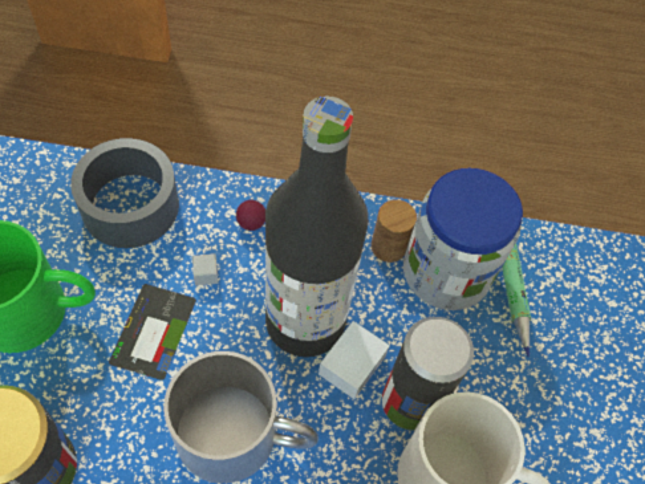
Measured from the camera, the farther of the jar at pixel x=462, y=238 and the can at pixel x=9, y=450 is the jar.
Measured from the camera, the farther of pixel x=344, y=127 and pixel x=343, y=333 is pixel x=343, y=333.
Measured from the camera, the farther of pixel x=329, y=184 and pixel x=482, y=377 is pixel x=482, y=377.
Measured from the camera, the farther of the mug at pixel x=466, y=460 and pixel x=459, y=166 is pixel x=459, y=166.
